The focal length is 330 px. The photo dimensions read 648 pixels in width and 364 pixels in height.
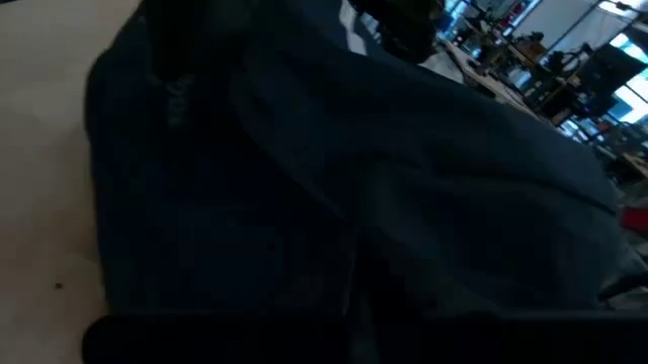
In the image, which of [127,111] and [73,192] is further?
[73,192]

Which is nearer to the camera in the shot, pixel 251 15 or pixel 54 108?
pixel 251 15

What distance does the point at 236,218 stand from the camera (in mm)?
140

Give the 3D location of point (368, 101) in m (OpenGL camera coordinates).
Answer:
(0.017, 0.034, -0.135)

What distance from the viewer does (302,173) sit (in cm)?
13.2

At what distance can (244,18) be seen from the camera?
0.128m

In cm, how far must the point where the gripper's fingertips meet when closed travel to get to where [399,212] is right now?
2.6

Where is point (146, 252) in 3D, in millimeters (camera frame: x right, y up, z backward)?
(-82, -31, -149)

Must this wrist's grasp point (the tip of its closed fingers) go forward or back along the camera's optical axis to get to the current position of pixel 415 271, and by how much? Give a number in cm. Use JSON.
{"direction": "back", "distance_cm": 3.7}

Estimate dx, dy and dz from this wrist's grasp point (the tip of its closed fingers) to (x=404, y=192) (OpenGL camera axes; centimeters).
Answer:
(2.0, 1.5, -2.0)

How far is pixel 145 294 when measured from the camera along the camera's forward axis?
148 millimetres

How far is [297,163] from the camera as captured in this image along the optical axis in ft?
0.435

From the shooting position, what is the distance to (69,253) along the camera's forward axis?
178mm

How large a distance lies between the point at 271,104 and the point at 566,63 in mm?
4210

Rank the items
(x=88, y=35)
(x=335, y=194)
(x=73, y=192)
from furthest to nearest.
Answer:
1. (x=88, y=35)
2. (x=73, y=192)
3. (x=335, y=194)

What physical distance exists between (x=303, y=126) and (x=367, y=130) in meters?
0.026

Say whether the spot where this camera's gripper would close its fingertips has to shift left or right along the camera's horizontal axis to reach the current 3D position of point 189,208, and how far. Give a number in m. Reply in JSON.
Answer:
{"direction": "left", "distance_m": 0.071}

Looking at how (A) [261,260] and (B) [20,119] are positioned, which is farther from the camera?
(B) [20,119]

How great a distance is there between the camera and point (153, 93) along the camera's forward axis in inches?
6.16

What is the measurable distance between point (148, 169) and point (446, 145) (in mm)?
134

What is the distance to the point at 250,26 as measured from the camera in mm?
133

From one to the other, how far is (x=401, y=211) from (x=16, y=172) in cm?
22.2

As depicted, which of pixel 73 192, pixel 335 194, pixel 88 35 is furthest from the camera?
pixel 88 35

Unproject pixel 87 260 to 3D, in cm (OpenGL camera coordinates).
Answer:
(-13.3, -4.2, -18.0)

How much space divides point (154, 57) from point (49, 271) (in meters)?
0.130

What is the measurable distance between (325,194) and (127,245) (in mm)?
99

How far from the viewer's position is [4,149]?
19.6 centimetres
